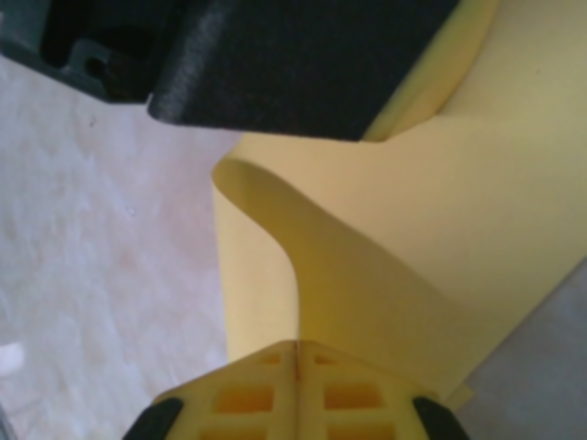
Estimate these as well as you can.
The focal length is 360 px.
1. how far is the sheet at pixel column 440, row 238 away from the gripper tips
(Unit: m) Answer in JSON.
{"answer_m": 0.049}
